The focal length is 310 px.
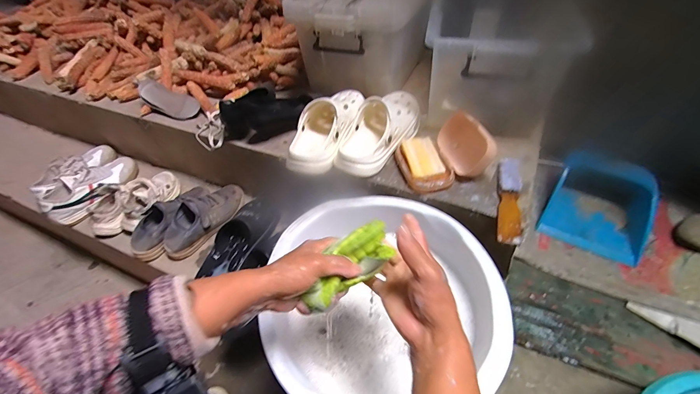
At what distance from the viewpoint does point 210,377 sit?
75.6cm

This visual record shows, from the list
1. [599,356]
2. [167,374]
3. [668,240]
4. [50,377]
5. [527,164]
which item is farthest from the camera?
[668,240]

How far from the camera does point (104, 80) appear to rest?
95.7 centimetres

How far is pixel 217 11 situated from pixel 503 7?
3.085 ft

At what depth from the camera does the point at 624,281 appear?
78.6cm

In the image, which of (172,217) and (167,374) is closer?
(167,374)

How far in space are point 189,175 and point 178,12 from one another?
72.4 cm

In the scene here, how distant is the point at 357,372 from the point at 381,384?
40 millimetres

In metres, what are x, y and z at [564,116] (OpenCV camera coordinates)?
(0.603, -0.226, 0.873)

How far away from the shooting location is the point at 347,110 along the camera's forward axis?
70.7 centimetres

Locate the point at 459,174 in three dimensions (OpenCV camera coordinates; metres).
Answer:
(0.219, -0.045, 0.622)

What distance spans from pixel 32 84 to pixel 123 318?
135.1cm

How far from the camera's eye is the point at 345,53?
74.1 cm

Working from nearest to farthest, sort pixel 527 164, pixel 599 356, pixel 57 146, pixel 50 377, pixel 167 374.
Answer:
pixel 50 377, pixel 167 374, pixel 527 164, pixel 599 356, pixel 57 146

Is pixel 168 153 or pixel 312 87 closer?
pixel 312 87

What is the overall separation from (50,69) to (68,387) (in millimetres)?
1358

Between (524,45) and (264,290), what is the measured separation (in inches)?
23.66

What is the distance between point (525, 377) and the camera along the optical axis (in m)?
0.701

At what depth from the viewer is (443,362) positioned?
285 mm

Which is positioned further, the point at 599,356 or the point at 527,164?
the point at 599,356

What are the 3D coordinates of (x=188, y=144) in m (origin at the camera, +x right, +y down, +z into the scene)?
(-0.446, -0.146, 0.858)

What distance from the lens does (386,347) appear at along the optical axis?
51.6 cm

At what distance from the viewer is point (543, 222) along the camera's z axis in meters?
0.861
